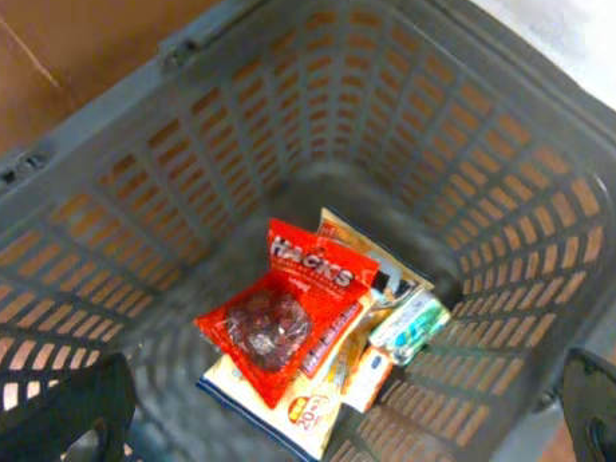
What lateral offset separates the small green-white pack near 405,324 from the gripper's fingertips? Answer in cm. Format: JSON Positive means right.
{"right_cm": 5.2}
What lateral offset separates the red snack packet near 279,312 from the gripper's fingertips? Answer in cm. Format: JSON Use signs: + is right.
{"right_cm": -6.7}
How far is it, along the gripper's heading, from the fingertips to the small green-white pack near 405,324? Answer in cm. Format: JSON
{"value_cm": 25.7}
